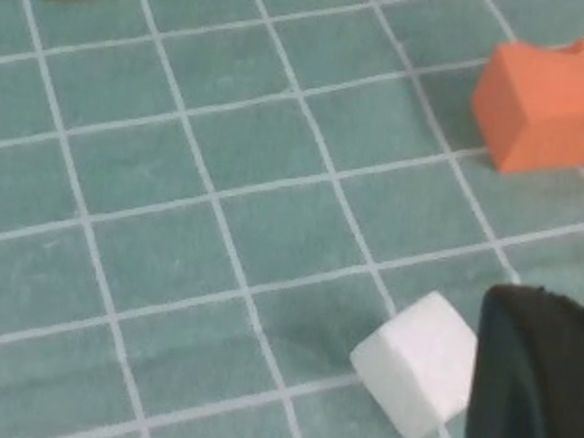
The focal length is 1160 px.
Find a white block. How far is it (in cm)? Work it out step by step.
Pixel: (415, 365)
Opposite edges: (392, 321), (458, 413)
Size in pixels = √((458 - 392)² + (413 - 321)²) = 113 px
Actual size ≈ 3.3 cm
Depth = focal length × actual size / size in pixels = 1160 × 3.3 / 113 = 33.9 cm
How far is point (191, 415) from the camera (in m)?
0.380
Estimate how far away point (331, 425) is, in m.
0.380
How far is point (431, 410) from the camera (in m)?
0.353
